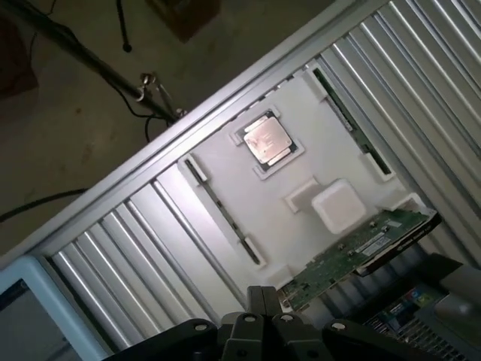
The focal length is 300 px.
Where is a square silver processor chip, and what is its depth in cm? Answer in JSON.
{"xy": [266, 138], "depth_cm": 32.1}
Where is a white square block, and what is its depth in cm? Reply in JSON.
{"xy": [338, 204], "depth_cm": 19.1}
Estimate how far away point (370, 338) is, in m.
0.093
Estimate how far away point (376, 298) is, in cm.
32.2
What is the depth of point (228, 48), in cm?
119.6
